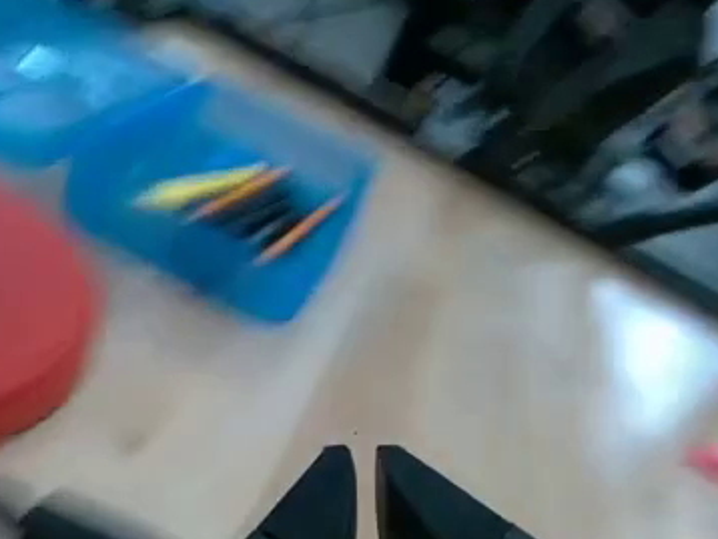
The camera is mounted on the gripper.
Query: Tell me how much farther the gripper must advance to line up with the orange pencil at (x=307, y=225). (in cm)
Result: 32.4cm
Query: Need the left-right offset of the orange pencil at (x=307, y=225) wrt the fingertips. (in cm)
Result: 0.5cm to the left
